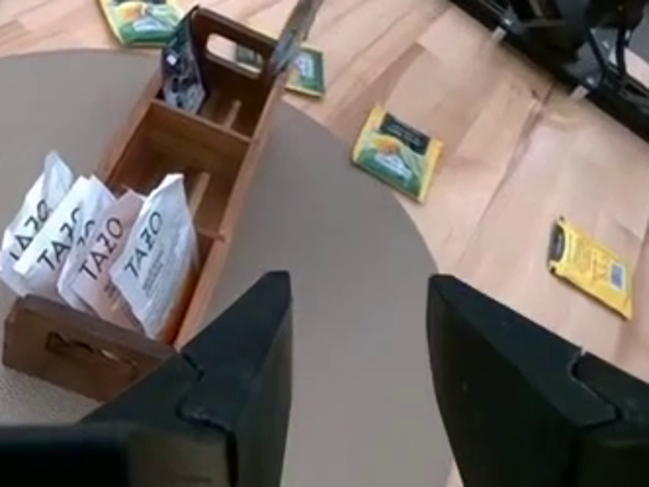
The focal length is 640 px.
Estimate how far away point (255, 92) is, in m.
0.440
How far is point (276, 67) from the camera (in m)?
0.426
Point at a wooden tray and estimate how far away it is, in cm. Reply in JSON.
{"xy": [71, 349], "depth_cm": 27.3}
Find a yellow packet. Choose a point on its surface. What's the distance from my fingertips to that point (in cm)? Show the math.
Where the fingertips would meet: at (363, 308), depth ≈ 11.0 cm
Yellow packet: at (583, 261), depth ≈ 51.4 cm
Forward = object depth - fingertip depth = 51.4 - 11.0 = 40.4 cm
Right of the fingertips ≈ 21.7 cm
Down from the fingertips ≈ 3.3 cm
Total distance = √(forward² + right² + down²) = √(40.4² + 21.7² + 3.3²) = 46.0 cm
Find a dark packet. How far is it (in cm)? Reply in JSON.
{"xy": [184, 87], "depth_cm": 39.9}
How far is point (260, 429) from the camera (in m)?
0.075
